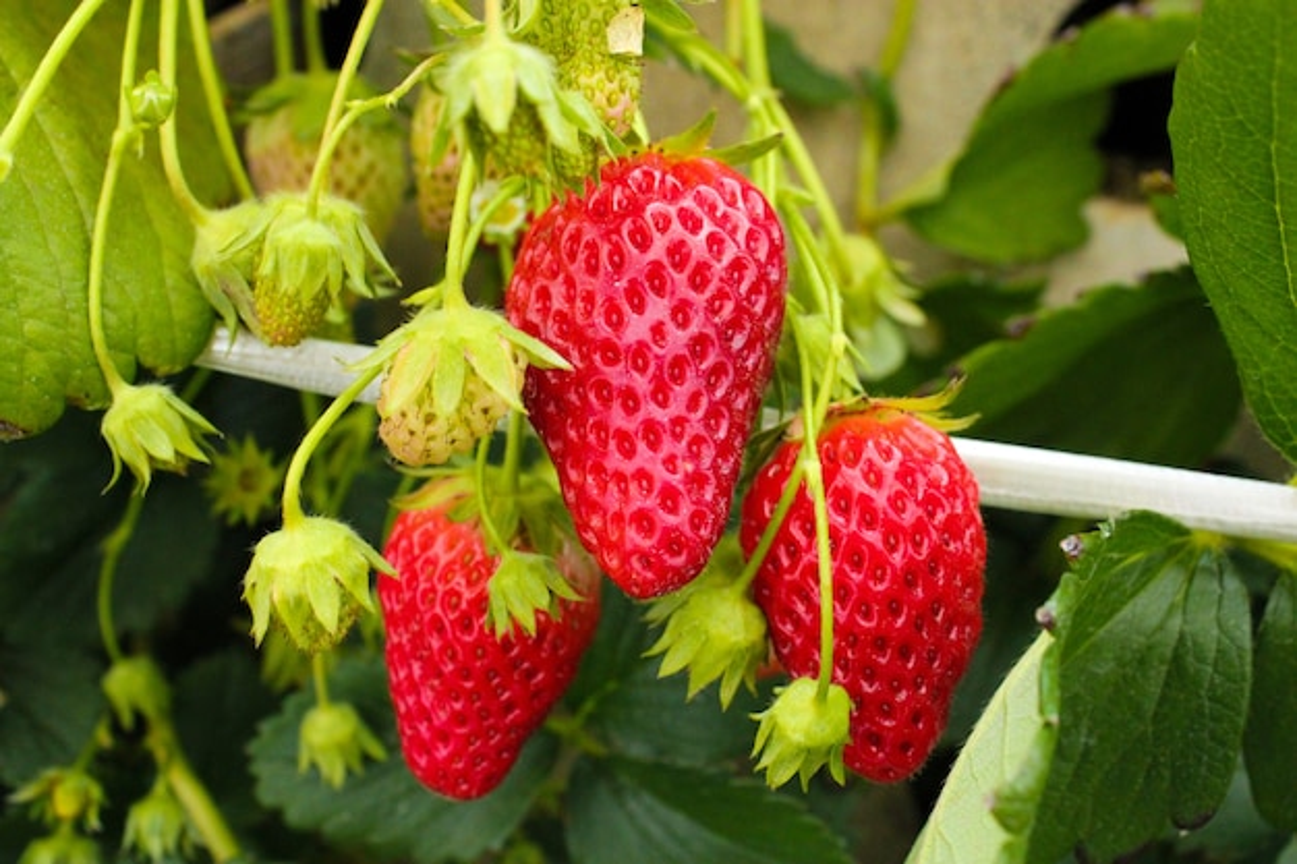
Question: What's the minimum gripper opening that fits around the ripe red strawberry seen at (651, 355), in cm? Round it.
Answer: The ripe red strawberry seen at (651, 355) is approximately 3 cm in width.

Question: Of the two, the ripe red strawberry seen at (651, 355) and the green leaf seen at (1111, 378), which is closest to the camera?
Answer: Of the ripe red strawberry seen at (651, 355) and the green leaf seen at (1111, 378), the shallower in depth is the ripe red strawberry.

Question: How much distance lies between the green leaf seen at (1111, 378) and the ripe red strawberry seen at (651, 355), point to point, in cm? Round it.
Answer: The Euclidean distance from the green leaf seen at (1111, 378) to the ripe red strawberry seen at (651, 355) measures 13 cm.

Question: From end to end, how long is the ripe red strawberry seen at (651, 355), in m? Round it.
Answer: The actual length of the ripe red strawberry seen at (651, 355) is close to 0.05 m.

